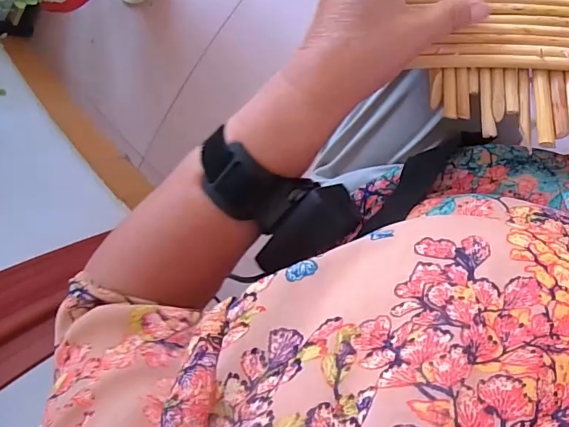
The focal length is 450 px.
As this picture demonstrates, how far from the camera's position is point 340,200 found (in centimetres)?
25.4

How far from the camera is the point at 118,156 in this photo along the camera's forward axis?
3.267ft

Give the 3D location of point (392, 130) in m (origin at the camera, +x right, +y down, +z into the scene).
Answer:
(0.082, -0.065, 0.338)

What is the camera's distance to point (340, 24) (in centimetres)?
21.7

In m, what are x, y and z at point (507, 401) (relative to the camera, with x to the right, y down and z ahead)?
(0.067, 0.060, 0.118)

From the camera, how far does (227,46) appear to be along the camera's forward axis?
0.865m

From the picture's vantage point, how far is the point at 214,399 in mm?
159

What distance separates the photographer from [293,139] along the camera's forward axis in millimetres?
236

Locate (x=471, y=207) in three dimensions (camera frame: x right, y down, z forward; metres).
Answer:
(0.101, -0.004, 0.226)

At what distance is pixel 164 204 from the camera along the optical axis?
26.5cm

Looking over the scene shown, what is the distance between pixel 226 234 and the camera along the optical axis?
0.857 feet

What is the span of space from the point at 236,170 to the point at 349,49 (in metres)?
0.088

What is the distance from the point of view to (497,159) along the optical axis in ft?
0.917
